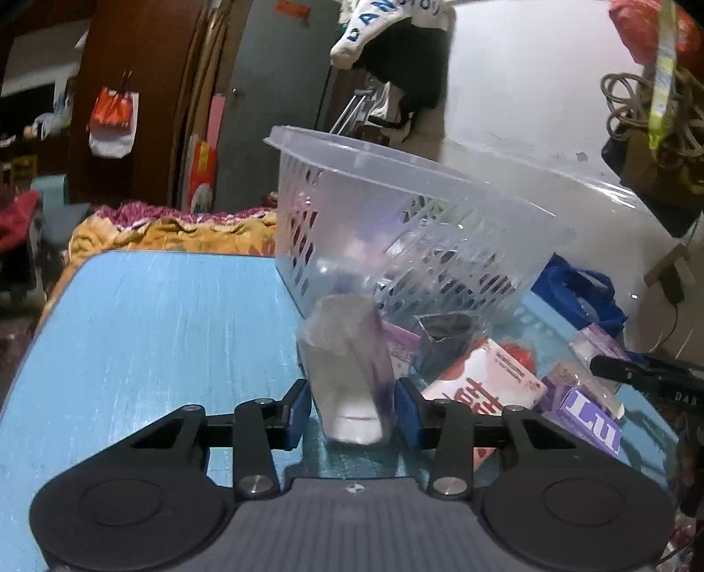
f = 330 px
In this photo, of the spot at (251, 246) and the spot at (137, 78), the one closer to the camera is the spot at (251, 246).
The distance from the spot at (251, 246) to the spot at (407, 195) is 78.8 cm.
The image puts the spot at (469, 229) at a depth of 21.0 cm.
From the lens, the basket @ (396, 229) is about 18.8 cm away.
Measured from the camera, the closer of the spot at (232, 320) and the spot at (483, 131) is the spot at (232, 320).
The distance from the camera to the spot at (407, 195) is 17.2 cm.
The image puts the spot at (485, 399) at a depth of 15.2 cm.
